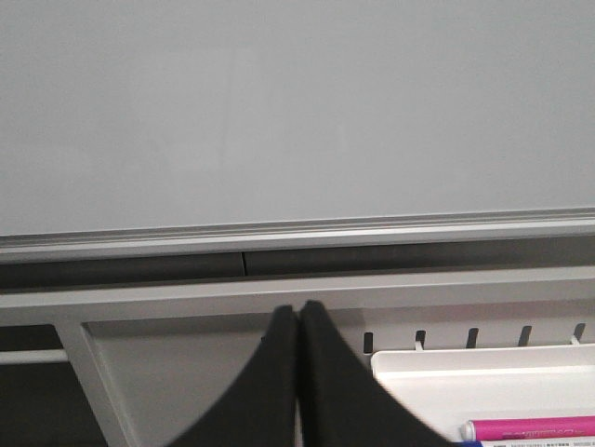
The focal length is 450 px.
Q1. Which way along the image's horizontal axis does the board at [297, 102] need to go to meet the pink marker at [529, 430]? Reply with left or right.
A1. right

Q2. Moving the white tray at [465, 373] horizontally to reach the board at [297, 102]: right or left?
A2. left

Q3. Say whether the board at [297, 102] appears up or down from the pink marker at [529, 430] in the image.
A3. up

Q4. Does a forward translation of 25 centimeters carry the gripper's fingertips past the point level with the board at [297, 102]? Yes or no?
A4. yes

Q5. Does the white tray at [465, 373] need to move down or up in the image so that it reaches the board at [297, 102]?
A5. up

